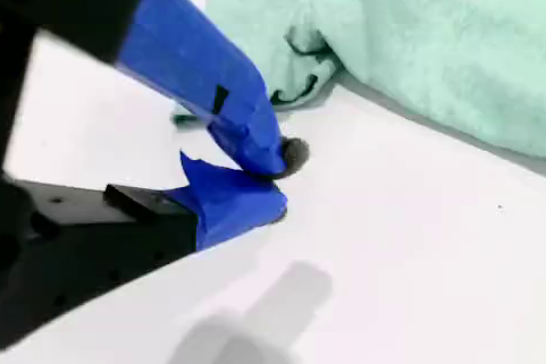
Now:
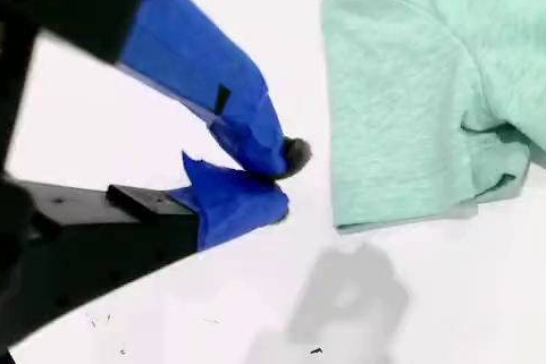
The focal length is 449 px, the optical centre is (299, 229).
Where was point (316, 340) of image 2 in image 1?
hidden
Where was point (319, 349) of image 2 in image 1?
hidden
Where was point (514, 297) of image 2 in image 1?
[301, 181]
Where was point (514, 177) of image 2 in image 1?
[319, 89]
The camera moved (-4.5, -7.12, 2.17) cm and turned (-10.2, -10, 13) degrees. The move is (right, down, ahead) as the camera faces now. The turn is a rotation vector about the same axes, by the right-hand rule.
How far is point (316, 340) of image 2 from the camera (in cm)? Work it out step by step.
In image 1: hidden, so can't triangulate
Depth by eye: about 17.1 cm
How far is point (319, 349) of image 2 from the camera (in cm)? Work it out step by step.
In image 1: hidden, so can't triangulate
Depth by eye: about 16.9 cm
